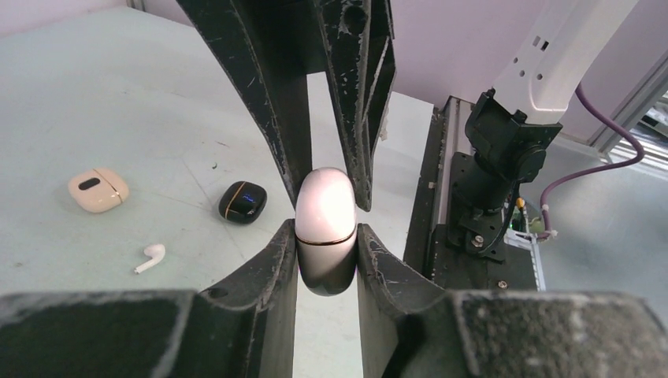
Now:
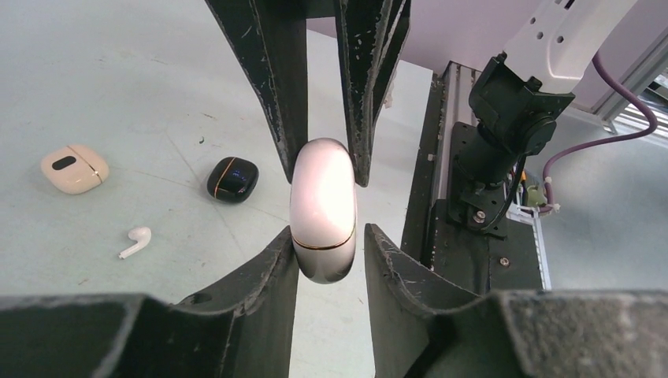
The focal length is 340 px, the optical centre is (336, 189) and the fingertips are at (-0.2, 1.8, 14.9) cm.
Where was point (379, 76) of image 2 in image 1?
[370, 110]
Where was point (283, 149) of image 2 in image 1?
[287, 179]
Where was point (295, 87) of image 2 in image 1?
[297, 126]
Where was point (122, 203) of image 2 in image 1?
[139, 222]
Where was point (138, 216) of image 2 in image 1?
[153, 234]
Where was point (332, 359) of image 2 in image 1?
[333, 374]
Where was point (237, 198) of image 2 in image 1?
[246, 220]
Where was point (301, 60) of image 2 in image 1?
[303, 106]
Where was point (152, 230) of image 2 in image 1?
[166, 247]
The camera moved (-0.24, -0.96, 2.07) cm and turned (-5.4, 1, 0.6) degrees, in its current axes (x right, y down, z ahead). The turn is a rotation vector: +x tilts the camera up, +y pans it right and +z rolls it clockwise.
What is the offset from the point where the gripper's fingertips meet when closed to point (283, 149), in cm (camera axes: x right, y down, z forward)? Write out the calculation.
Match in image 1: (287, 179)
Lens distortion: small
Without the rotation = (287, 179) rotated by (5.4, -1, -0.6) degrees = (280, 147)
Parallax in x = 280 - 283 = -3 px, too small to triangulate
Depth ≈ 13.2 cm
Right of the camera = (x - centre x) * depth / focal length = (283 - 336) * 13.2 / 340 = -2.1 cm
Down from the camera = (y - centre y) * depth / focal length = (149 - 189) * 13.2 / 340 = -1.6 cm
Offset = (right, down, depth) - fingertips = (-2.1, -1.6, 13.2) - (-0.2, 1.8, 14.9) = (-1.9, -3.4, -1.7) cm
Between the fingers? no
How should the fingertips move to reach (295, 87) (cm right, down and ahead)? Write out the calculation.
Match in image 1: (297, 126)
Lens distortion: small
Without the rotation = (297, 126) rotated by (5.4, -1, -0.6) degrees = (289, 92)
Parallax in x = 289 - 295 = -6 px, too small to triangulate
Depth ≈ 13.4 cm
Right of the camera = (x - centre x) * depth / focal length = (295 - 336) * 13.4 / 340 = -1.6 cm
Down from the camera = (y - centre y) * depth / focal length = (87 - 189) * 13.4 / 340 = -4.0 cm
Offset = (right, down, depth) - fingertips = (-1.6, -4.0, 13.4) - (-0.2, 1.8, 14.9) = (-1.4, -5.8, -1.5) cm
Between the fingers? no
